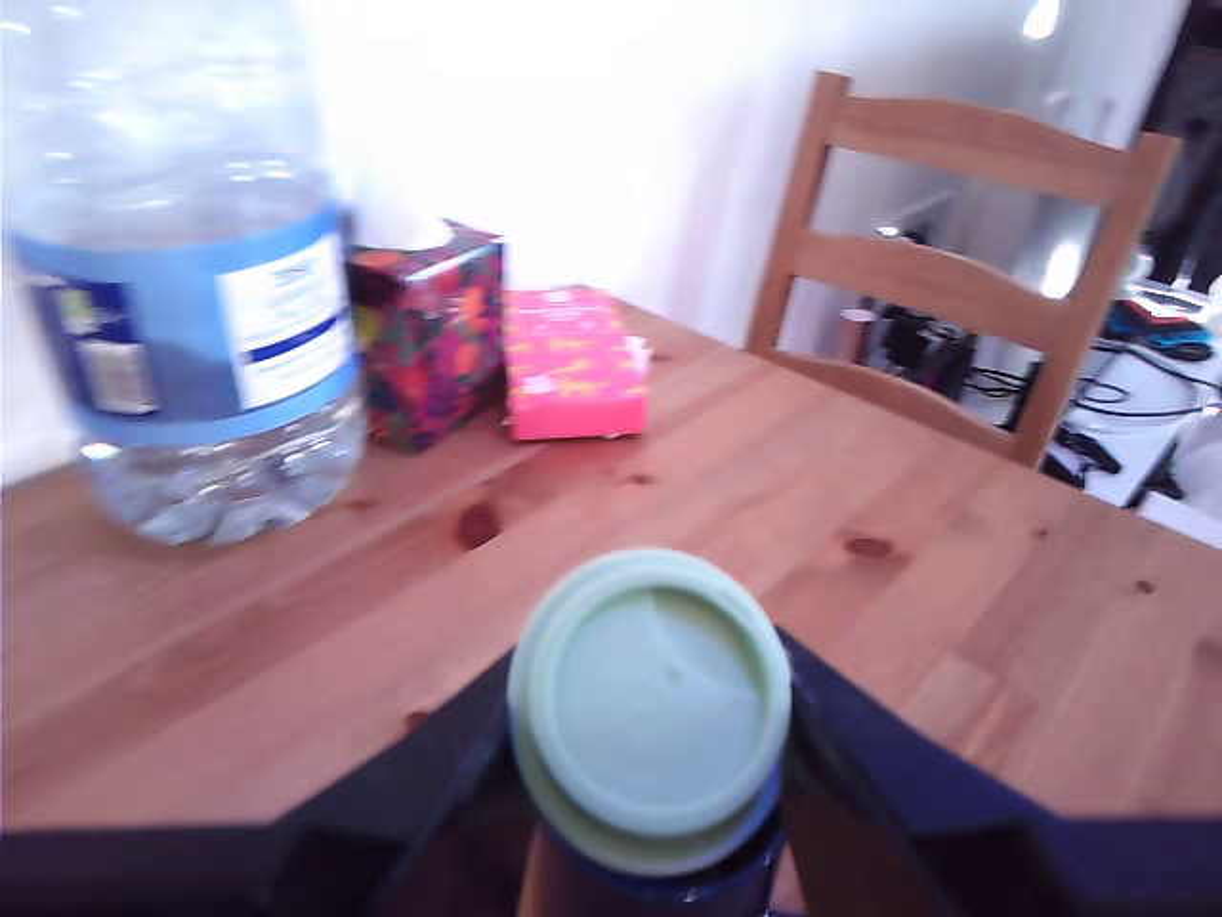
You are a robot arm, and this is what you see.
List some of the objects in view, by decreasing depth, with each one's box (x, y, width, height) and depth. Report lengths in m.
- wooden chair: [748, 73, 430, 393]; 0.795 m
- pink box: [504, 288, 143, 151]; 0.597 m
- colorful tissue box: [348, 222, 156, 231]; 0.521 m
- large clear water bottle: [2, 0, 363, 544]; 0.380 m

